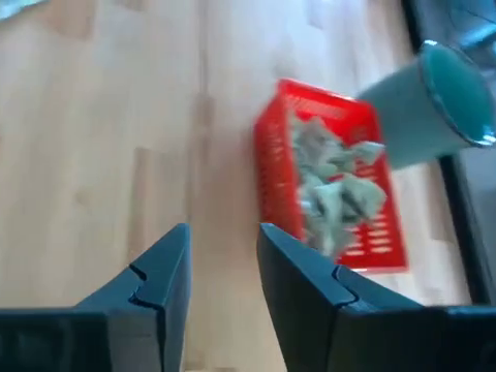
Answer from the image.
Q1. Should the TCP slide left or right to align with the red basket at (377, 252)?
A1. Right.

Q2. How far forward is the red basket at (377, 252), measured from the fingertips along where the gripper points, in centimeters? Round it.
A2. About 15 centimeters.

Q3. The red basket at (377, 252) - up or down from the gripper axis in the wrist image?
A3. Down.

